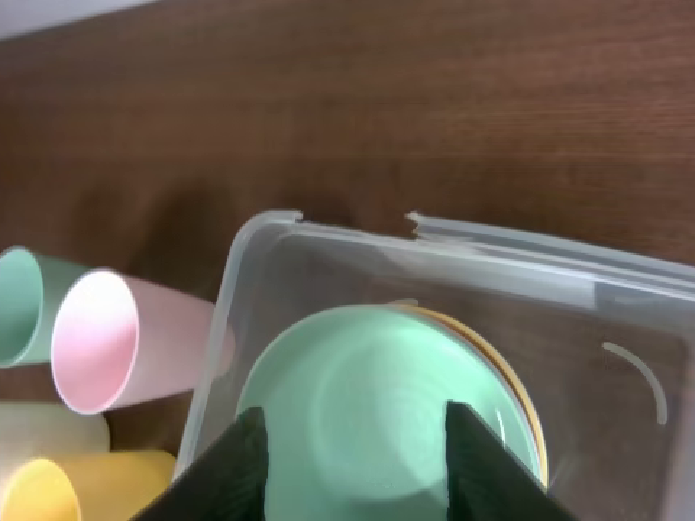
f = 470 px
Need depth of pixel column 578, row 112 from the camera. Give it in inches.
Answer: 9.2 inches
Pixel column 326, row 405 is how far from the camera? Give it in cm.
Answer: 20.4 centimetres
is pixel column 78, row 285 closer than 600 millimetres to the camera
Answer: yep
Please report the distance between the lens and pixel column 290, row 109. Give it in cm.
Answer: 32.5 centimetres
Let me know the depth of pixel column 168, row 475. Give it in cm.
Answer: 30.2 centimetres
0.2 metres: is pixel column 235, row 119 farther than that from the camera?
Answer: yep
